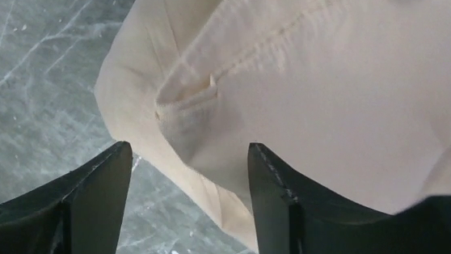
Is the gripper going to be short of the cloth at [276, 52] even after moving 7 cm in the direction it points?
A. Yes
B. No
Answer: A. Yes
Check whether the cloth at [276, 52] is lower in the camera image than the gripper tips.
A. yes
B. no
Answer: B. no
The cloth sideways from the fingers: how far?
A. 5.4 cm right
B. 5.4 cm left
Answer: A. 5.4 cm right
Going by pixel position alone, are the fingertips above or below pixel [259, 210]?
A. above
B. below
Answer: A. above
